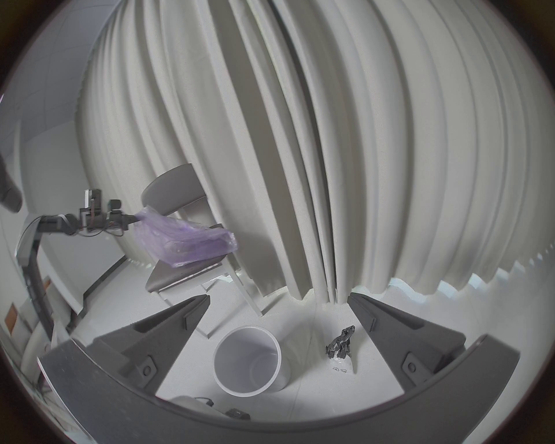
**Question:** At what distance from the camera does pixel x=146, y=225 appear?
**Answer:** 42.3 centimeters

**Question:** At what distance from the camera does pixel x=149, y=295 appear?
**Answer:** 105.4 centimeters

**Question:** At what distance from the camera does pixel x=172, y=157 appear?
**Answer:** 67.9 centimeters

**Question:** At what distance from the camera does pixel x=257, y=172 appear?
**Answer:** 44.7 centimeters

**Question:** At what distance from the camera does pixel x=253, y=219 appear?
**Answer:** 62.0 centimeters

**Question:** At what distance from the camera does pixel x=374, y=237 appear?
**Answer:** 48.9 centimeters

